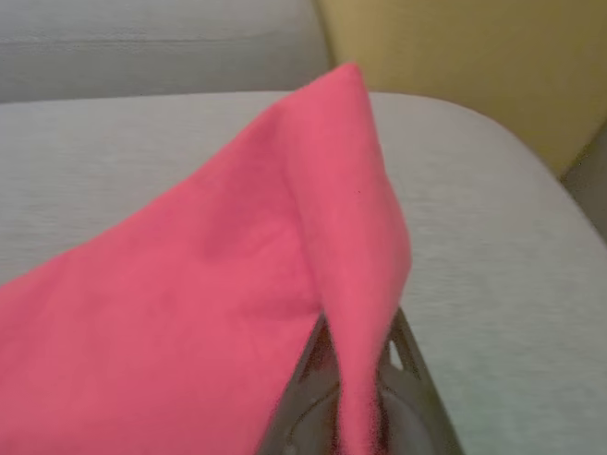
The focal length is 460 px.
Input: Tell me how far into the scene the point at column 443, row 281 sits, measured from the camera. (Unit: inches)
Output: 8.2 inches
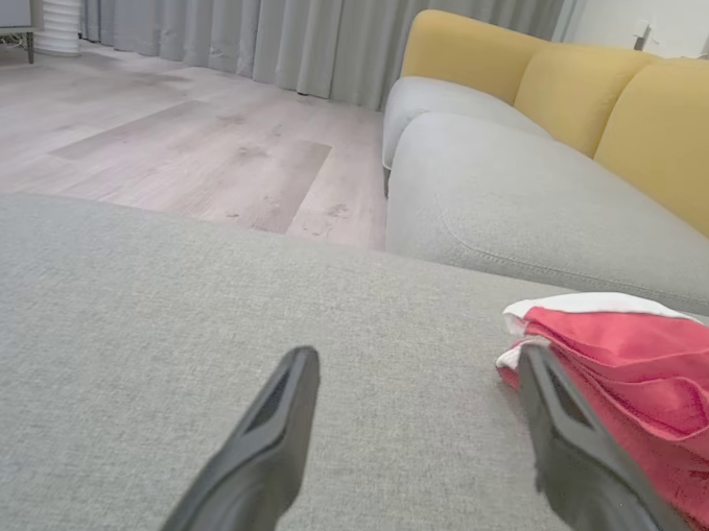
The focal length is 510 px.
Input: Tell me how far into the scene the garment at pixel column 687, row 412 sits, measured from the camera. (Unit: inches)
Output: 7.6 inches
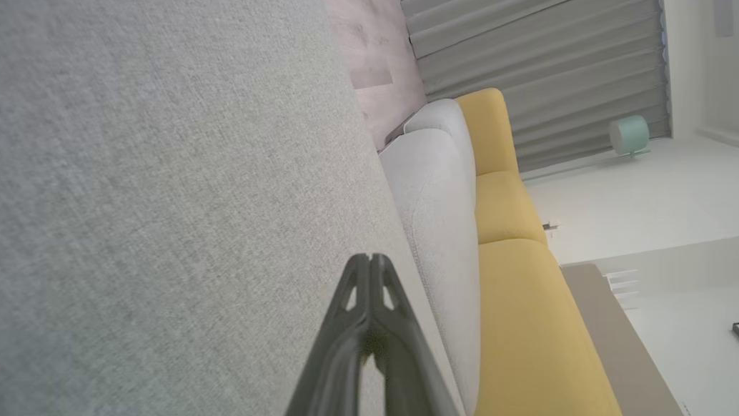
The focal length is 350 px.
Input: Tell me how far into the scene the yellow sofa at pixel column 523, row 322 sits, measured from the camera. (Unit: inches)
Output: 44.2 inches
